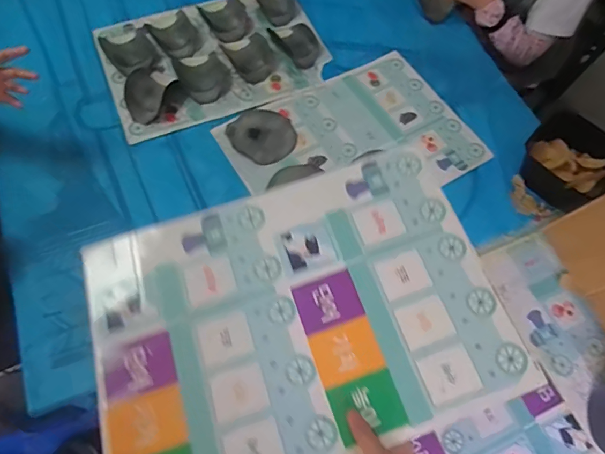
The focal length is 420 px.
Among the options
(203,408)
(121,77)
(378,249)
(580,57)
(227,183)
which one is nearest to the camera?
(203,408)

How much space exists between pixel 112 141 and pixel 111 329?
0.565 metres

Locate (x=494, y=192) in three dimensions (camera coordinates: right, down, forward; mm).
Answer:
(441, -79, 932)

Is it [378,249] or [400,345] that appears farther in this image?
[378,249]

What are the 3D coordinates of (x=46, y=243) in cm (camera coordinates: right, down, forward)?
(-51.4, 3.4, 86.2)

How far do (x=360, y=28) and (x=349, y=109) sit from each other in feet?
1.115

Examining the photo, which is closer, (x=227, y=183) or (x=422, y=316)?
(x=422, y=316)

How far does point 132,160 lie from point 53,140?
0.216 m

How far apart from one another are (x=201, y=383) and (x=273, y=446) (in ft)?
0.396

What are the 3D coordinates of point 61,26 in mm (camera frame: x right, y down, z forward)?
(-669, -556, 1200)

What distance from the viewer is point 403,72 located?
3.617ft

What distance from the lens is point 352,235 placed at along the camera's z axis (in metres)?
0.618

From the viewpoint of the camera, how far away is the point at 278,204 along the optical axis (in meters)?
0.649

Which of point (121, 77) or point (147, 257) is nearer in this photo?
point (147, 257)

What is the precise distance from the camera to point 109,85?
1.077 m

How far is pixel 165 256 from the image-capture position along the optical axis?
0.619m

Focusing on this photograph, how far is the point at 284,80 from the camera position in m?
1.067

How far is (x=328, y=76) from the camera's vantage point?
3.571ft

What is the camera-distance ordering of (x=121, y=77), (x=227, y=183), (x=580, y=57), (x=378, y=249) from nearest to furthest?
(x=378, y=249), (x=227, y=183), (x=121, y=77), (x=580, y=57)

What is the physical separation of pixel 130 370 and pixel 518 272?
0.733 m

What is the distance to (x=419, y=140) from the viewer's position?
994mm

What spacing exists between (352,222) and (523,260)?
0.448 meters

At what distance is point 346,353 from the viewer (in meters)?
0.548
